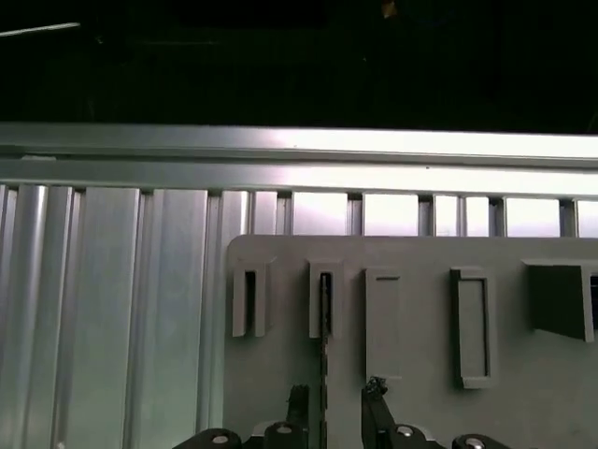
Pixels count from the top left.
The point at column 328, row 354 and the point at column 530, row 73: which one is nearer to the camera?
The point at column 328, row 354.
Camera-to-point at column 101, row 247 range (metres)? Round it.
0.20 metres.
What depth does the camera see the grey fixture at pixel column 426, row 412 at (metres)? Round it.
0.19 metres.
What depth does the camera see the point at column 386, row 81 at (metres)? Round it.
0.87 metres.
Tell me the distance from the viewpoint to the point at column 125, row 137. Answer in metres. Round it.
0.20 metres.
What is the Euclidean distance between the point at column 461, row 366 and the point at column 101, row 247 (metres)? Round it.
0.20 metres.
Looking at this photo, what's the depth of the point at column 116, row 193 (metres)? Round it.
0.20 metres.
